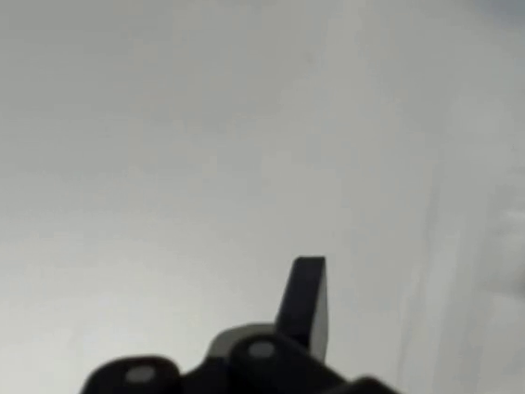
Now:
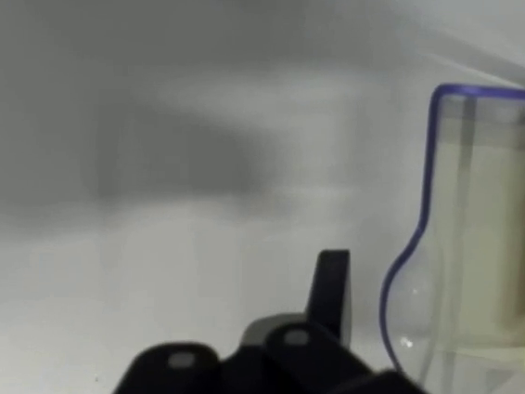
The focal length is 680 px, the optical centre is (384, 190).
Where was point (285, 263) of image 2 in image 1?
[501, 253]
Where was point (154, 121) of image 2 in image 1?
[457, 173]
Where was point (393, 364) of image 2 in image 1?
out of view
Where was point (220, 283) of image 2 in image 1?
[469, 259]
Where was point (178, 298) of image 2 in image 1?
[449, 264]
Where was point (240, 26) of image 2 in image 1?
[504, 125]
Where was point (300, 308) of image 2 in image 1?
[504, 279]
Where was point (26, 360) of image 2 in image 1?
[383, 285]
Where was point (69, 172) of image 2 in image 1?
[418, 196]
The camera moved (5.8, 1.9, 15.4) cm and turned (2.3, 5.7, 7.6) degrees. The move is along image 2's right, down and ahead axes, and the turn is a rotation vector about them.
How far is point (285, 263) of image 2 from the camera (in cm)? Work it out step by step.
In image 1: (501, 253)
Lens distortion: small
Corrected for the turn = (501, 253) rotated by (-2.3, -5.7, -7.6) degrees = (442, 268)
Shift in x = 442 - 285 = 157 px
Pixels from centre = 442 - 384 = 58 px
Depth = (focal length * move right - pixels from centre * move ahead) / shift = (680 * 5.8 - 58 * 15.4) / 157 = (3944 - 893.2) / 157 = 3050.8 / 157 = 19.4 cm
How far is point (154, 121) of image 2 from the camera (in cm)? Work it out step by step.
In image 1: (457, 173)
Lens distortion: small
Corrected for the turn = (457, 173) rotated by (-2.3, -5.7, -7.6) degrees = (388, 195)
Shift in x = 388 - 154 = 234 px
Pixels from centre = 388 - 384 = 4 px
Depth = (focal length * move right - pixels from centre * move ahead) / shift = (680 * 5.8 - 4 * 15.4) / 234 = (3944 - 61.6) / 234 = 3882.4 / 234 = 16.6 cm
